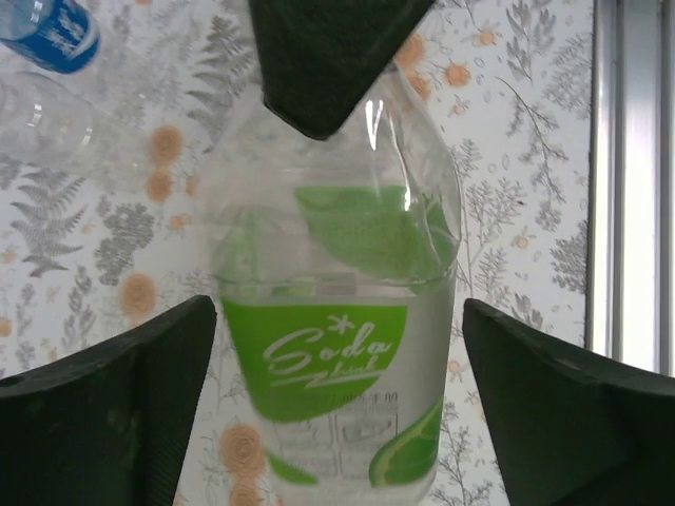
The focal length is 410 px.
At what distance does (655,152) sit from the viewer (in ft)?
0.972

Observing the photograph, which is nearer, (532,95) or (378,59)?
(378,59)

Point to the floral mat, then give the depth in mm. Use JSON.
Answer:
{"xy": [506, 138], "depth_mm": 322}

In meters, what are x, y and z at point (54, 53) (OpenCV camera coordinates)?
(-0.219, -0.158, 0.321)

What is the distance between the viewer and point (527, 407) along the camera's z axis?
0.097m

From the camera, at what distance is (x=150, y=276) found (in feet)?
1.271

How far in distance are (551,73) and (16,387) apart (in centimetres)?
37.4

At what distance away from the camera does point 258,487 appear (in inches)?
13.33

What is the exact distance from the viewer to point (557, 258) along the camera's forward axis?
0.997ft

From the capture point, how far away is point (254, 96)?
0.383m

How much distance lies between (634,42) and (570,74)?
49mm

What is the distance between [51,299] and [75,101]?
20.7 centimetres

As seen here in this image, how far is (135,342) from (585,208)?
31.5 cm

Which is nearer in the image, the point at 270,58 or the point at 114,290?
the point at 270,58

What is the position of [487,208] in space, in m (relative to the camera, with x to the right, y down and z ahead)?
(0.120, -0.035, 0.320)

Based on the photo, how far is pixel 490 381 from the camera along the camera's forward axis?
0.397 ft

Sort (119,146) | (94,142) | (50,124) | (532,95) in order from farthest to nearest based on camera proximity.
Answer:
(119,146) > (94,142) > (532,95) > (50,124)

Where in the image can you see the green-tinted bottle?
[335,317]

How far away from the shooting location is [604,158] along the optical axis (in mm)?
304
